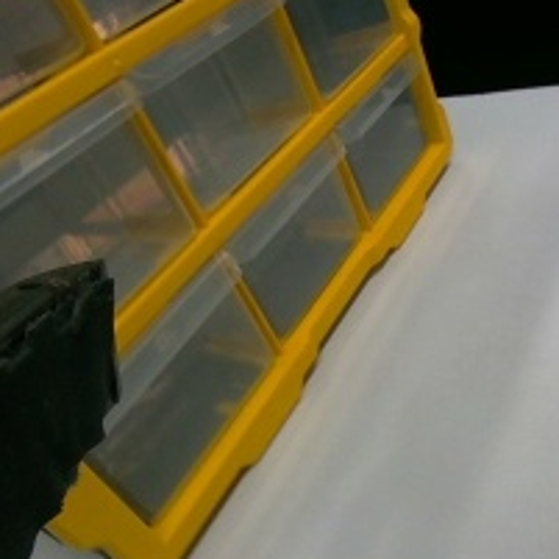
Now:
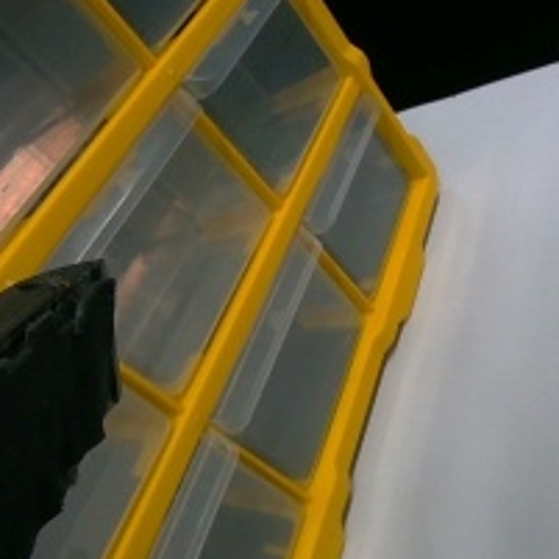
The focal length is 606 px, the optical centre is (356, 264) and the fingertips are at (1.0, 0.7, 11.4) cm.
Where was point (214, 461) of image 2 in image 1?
[220, 274]
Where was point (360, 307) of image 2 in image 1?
[361, 223]
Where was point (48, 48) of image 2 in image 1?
out of view
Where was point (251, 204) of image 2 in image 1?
[296, 101]
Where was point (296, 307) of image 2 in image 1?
[313, 188]
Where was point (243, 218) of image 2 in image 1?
[285, 112]
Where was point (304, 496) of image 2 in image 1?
[278, 348]
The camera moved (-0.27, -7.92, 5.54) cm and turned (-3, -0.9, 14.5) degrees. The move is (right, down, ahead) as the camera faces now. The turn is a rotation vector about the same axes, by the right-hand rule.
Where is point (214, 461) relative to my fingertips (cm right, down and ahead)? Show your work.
Match in image 1: (220, 274)
Lens distortion: small
With the camera's turn undone = (220, 274) rotated by (3, 0.9, -14.5) degrees = (233, 275)
Disparity in y = 275 - 461 = -186 px
Pixels from centre = 275 - 264 = 11 px
Depth = (focal length · move down - pixels from centre · move ahead) / disparity = (606 · (-7.92) - 11 · 5.54) / (-186) = (-4799.52 - 60.94) / (-186) = -4860.46 / (-186) = 26.1 cm
Right of the camera = (x - centre x) · depth / focal length = (214 - 356) · 26.1 / 606 = -6.1 cm
Down from the camera = (y - centre y) · depth / focal length = (461 - 264) · 26.1 / 606 = 8.5 cm
Offset = (right, down, depth) - fingertips = (-6.1, 8.5, 26.1) - (1.0, 0.7, 11.4) = (-7.1, 7.8, 14.7) cm
Between the fingers? no
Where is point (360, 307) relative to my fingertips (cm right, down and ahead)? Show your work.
Match in image 1: (361, 223)
Lens distortion: small
With the camera's turn undone = (361, 223) rotated by (3, 0.9, -14.5) degrees = (356, 190)
Disparity in y = 190 - 307 = -117 px
Pixels from centre = 190 - 264 = -74 px
Depth = (focal length · move down - pixels from centre · move ahead) / disparity = (606 · (-7.92) - (-74) · 5.54) / (-117) = (-4799.52 - (-409.96)) / (-117) = -4389.56 / (-117) = 37.5 cm
Right of the camera = (x - centre x) · depth / focal length = (360 - 356) · 37.5 / 606 = 0.2 cm
Down from the camera = (y - centre y) · depth / focal length = (307 - 264) · 37.5 / 606 = 2.7 cm
Offset = (right, down, depth) - fingertips = (0.2, 2.7, 37.5) - (1.0, 0.7, 11.4) = (-0.8, 2.0, 26.1) cm
Between the fingers? no
